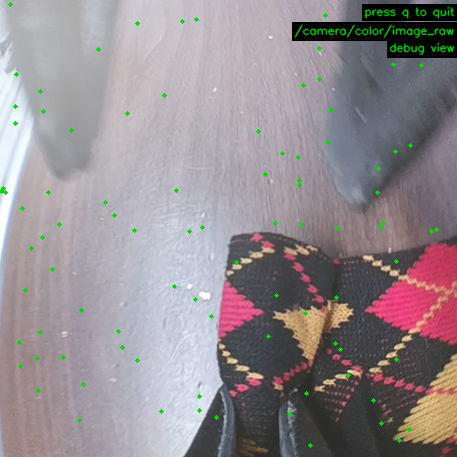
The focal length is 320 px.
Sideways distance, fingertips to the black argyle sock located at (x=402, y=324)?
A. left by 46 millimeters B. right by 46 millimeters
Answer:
B
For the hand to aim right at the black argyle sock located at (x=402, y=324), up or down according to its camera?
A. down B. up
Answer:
B
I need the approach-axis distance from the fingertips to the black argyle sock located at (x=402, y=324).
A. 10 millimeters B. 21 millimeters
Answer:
A
